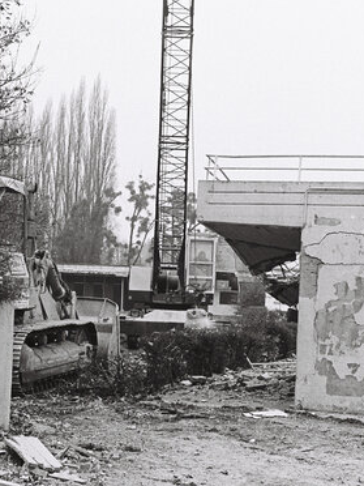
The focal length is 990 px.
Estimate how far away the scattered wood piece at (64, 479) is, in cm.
930.1
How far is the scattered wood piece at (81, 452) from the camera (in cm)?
1068.4
